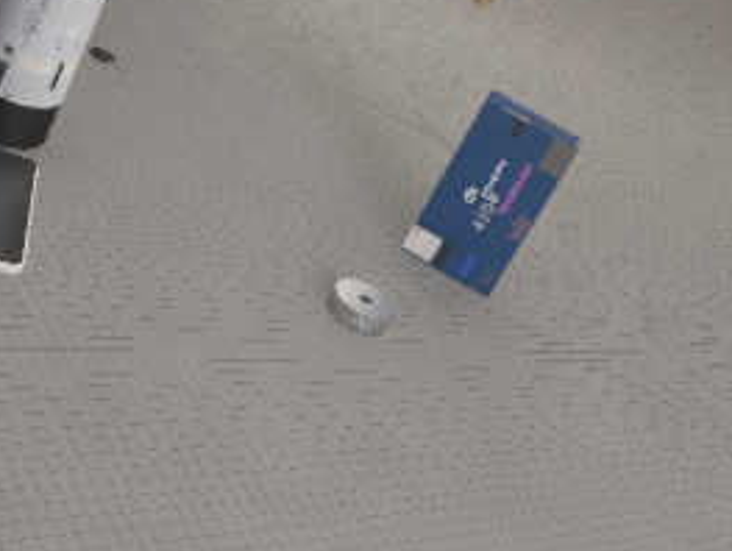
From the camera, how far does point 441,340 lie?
101.1 centimetres

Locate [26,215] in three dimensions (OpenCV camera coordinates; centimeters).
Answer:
(-24.3, -4.3, 85.5)

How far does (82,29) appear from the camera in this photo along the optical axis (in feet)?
2.96

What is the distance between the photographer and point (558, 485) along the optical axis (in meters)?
0.92

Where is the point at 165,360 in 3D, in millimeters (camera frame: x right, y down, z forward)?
(-133, 56, 810)

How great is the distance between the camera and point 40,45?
89.1 centimetres

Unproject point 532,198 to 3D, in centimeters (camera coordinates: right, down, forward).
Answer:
(14.7, -6.8, 107.0)

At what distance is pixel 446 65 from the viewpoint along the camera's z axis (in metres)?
1.67

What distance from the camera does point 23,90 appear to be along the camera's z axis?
909mm

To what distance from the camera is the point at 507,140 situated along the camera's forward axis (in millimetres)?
1055

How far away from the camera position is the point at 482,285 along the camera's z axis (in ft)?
3.65

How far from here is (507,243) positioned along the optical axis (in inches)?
42.96
